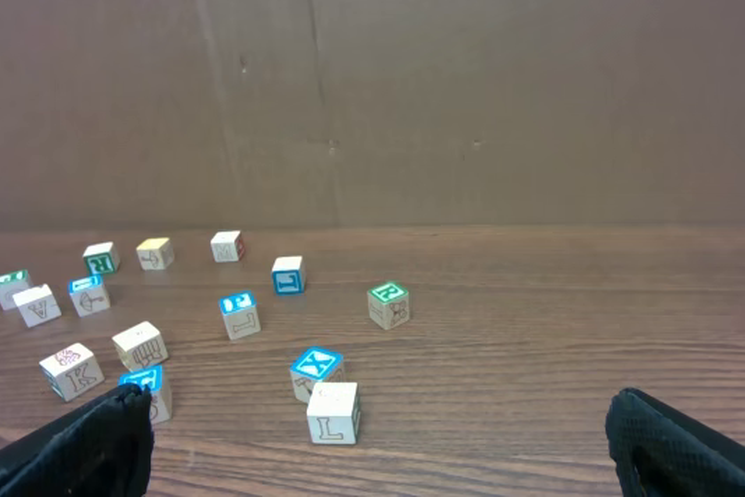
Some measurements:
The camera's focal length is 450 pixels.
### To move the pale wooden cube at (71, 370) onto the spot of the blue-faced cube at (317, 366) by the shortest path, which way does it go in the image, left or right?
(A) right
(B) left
A

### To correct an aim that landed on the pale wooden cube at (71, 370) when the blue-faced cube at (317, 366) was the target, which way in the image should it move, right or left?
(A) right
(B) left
A

